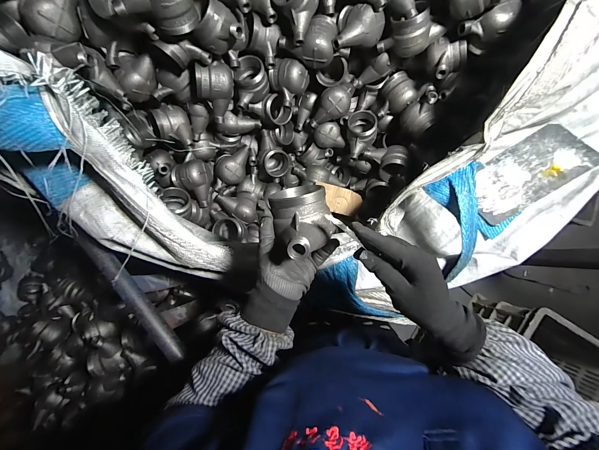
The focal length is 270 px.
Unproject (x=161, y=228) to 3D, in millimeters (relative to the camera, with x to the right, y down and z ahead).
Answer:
(-216, 5, 421)

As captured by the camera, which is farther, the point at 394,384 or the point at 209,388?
the point at 209,388

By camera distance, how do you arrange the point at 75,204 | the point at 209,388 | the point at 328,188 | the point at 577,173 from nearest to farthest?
the point at 209,388
the point at 75,204
the point at 577,173
the point at 328,188

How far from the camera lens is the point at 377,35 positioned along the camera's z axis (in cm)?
60.0

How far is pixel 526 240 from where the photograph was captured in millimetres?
516

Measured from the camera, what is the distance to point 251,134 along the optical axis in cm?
83.6

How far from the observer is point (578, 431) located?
0.26 metres

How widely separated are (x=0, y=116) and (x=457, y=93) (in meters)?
0.81

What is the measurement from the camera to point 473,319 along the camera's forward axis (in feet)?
0.98

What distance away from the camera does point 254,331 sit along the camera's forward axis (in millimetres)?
321

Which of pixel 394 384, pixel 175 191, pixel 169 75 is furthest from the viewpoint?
pixel 175 191

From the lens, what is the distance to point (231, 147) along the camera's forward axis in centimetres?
80.4

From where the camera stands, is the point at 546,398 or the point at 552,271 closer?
the point at 546,398

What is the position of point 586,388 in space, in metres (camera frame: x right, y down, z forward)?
(0.805, 0.458, 0.755)

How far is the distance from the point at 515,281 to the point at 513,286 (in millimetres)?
21

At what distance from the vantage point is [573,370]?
801mm

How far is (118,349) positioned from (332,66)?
936mm

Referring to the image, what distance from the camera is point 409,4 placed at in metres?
0.55

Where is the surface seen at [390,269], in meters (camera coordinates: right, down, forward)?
(0.104, 0.051, 0.308)

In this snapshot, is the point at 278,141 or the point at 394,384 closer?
the point at 394,384

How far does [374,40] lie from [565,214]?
20.64 inches

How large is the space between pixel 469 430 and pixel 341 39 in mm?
675

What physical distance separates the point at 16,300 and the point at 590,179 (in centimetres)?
182.8
